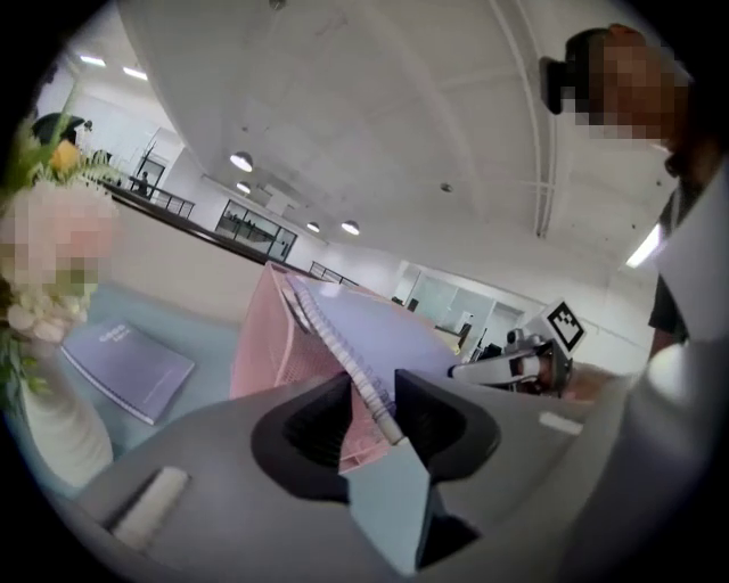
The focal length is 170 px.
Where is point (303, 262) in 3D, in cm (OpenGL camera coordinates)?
(-226.2, 92.9, -589.1)

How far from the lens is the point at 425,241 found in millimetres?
3974

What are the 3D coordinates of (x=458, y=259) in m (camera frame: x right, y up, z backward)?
(1.985, 0.636, -3.433)

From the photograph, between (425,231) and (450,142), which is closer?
(450,142)

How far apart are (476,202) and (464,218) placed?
22.51 inches

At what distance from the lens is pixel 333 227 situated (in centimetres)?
597.5

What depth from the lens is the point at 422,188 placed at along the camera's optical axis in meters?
3.328

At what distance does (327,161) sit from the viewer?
3501mm

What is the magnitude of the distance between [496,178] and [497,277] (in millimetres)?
1817

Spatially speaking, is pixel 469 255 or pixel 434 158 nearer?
pixel 434 158

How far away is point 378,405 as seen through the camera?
8.4 centimetres

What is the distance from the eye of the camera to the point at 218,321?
18.80 inches

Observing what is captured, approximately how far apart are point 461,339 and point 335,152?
460.3cm

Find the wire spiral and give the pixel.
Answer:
(342, 347)

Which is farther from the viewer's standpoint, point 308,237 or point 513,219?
point 308,237

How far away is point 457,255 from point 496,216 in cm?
121.6

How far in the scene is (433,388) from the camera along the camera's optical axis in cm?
6.9

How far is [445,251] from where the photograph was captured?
3.633 meters
